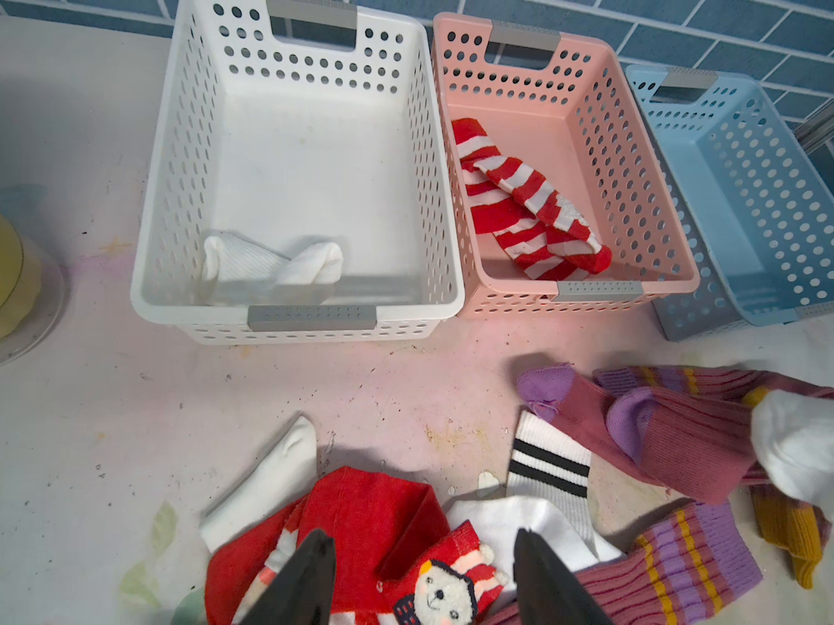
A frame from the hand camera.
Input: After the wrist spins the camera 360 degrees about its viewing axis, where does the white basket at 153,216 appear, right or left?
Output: Left.
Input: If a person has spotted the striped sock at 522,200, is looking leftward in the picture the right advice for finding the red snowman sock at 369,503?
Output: Yes.
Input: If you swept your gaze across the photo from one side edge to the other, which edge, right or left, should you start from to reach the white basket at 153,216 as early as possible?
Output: Left.
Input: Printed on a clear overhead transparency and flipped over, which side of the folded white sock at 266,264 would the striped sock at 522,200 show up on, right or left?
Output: Left.
